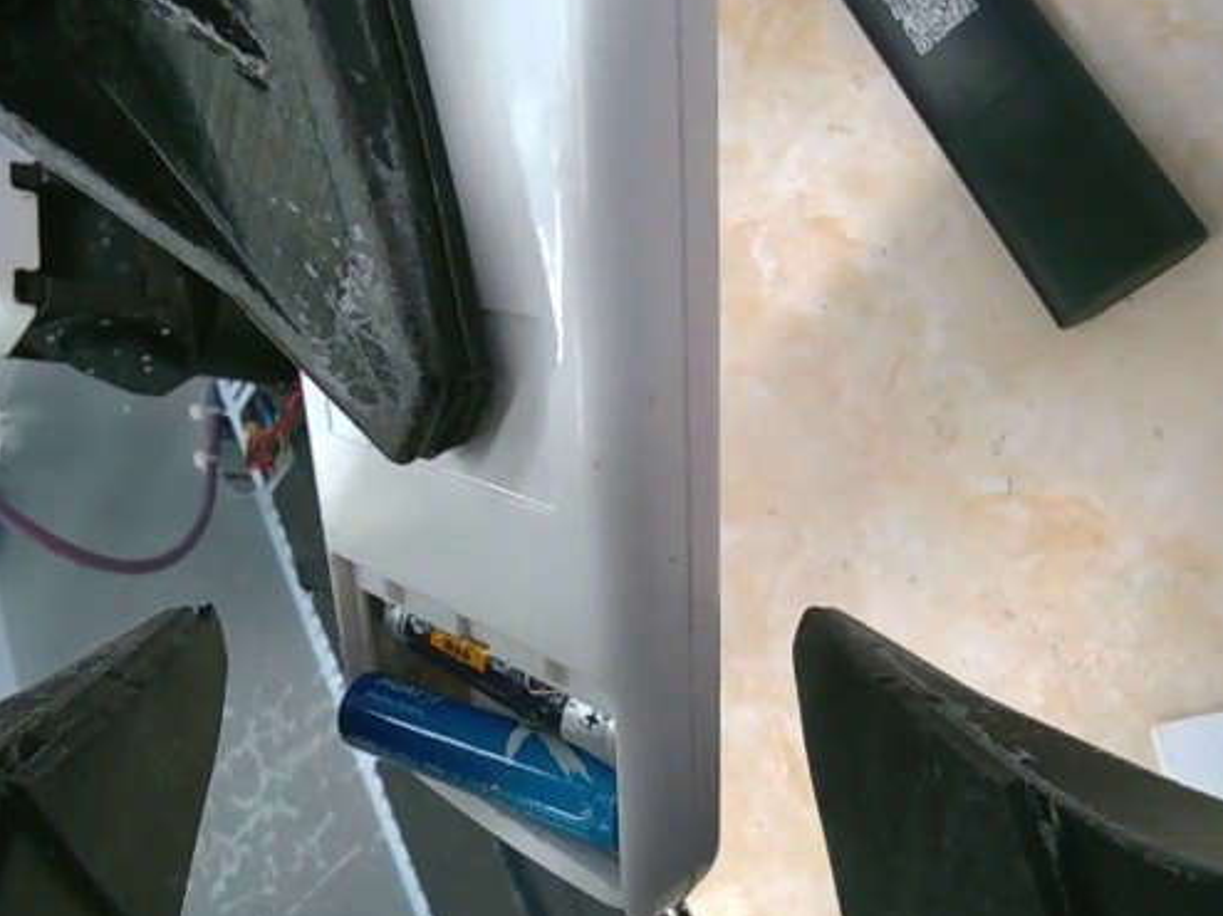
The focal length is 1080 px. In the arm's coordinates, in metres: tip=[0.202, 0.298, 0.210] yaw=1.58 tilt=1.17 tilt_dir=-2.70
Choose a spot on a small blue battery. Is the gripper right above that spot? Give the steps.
Small blue battery: at (454, 741)
Where the gripper would land: (501, 630)
Gap right in the picture ≈ 0.011 m, after correcting for the viewing angle (in raw pixels, the point is left of the landing spot)
Gap up in the picture ≈ -0.013 m
Picture right, in the arm's axes = (cos(yaw), sin(yaw)) = (cos(1.58), sin(1.58)) = (-0.009, 1.000)
Picture up, in the arm's axes = (-sin(yaw), cos(yaw)) = (-1.000, -0.009)
Move = gap right × picture right + gap up × picture up = 0.011 × (-0.009, 1.000) + (-0.013) × (-1.000, -0.009) = (0.013, 0.011) m
New position = tip + move = (0.202, 0.298) + (0.013, 0.011) = (0.215, 0.309) m
Distance to move = √(0.013² + 0.011²) = 0.017 m
Lined up (within 0.02 m)? 0.017 < 0.02, so yes
